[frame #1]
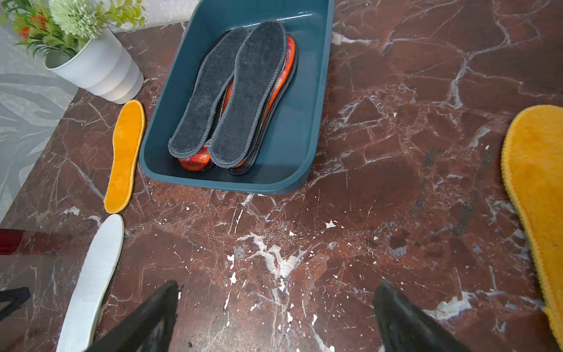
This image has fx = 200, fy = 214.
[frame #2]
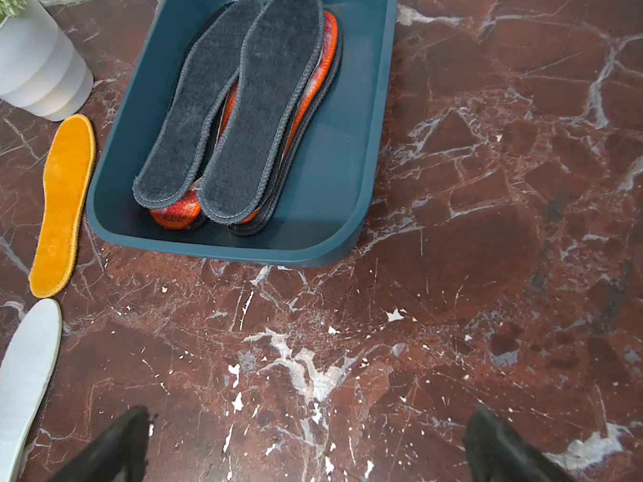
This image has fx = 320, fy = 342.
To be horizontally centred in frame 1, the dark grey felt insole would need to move right.
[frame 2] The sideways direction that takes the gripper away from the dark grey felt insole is right.
